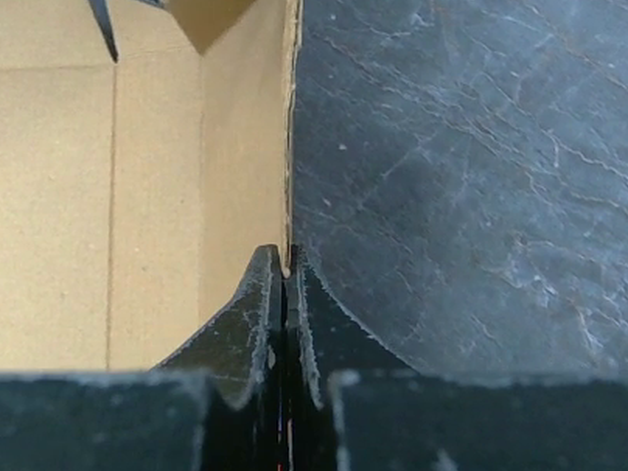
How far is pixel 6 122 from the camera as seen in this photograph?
0.279 m

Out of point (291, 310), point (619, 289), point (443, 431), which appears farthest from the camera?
point (619, 289)

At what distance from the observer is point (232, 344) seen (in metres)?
0.089

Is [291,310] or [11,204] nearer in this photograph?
[291,310]

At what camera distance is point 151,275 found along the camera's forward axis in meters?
0.270

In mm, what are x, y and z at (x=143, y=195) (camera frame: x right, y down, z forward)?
(-77, -18, 271)

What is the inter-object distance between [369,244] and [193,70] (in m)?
0.111

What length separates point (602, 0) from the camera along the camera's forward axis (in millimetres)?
267

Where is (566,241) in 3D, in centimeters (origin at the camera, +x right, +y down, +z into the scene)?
(10.7, 0.2, 26.2)

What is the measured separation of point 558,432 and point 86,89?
28.1cm

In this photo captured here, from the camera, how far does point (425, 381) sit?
0.035 meters

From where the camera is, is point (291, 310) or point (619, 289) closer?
point (291, 310)

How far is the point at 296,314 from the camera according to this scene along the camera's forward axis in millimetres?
103

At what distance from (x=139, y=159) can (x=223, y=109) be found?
49mm

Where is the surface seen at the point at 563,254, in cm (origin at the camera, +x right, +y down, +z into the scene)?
(10.5, 0.8, 26.2)

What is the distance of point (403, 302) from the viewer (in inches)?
10.52

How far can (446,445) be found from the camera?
0.108 feet

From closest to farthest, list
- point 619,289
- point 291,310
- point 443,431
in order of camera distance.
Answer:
point 443,431 → point 291,310 → point 619,289

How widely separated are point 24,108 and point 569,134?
24.9cm

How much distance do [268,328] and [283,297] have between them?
0.67 inches

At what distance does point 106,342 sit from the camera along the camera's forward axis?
0.270 m

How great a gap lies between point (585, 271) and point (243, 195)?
14.7cm

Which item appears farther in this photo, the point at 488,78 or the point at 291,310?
the point at 488,78
